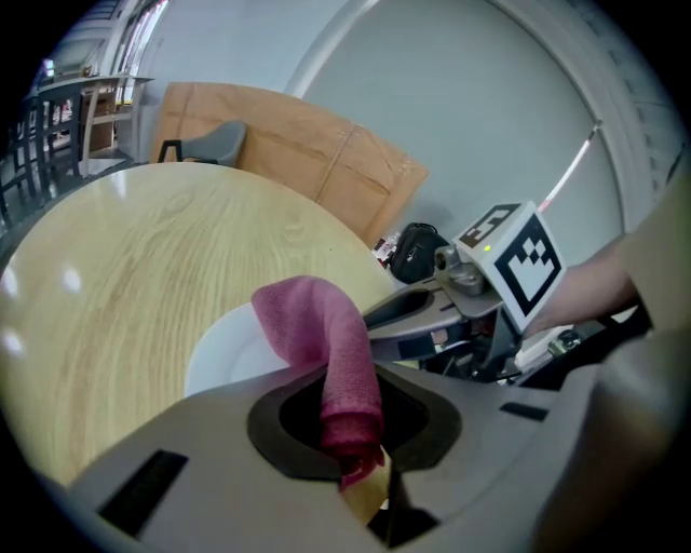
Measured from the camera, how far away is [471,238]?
0.386 ft

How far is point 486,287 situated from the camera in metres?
0.099

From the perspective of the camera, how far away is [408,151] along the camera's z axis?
2.538 feet

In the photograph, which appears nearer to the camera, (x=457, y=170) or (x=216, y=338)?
(x=216, y=338)

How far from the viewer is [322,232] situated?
310 mm

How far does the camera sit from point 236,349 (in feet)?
0.344

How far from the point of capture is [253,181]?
0.308 m

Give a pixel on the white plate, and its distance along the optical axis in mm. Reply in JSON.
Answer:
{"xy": [228, 358], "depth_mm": 97}

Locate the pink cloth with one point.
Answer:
(325,325)

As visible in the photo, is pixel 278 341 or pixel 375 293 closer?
pixel 278 341

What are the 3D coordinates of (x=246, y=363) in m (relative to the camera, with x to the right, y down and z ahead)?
(-0.077, 0.067, 0.105)

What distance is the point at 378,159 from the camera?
657 mm

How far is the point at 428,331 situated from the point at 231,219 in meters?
0.275

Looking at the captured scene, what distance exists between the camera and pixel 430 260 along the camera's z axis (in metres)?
0.955

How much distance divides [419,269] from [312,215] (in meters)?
0.841

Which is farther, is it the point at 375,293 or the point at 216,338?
the point at 375,293

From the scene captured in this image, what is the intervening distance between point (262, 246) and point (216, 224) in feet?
0.246

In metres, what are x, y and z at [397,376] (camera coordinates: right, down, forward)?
(0.027, 0.054, 0.077)

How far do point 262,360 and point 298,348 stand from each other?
3.1cm
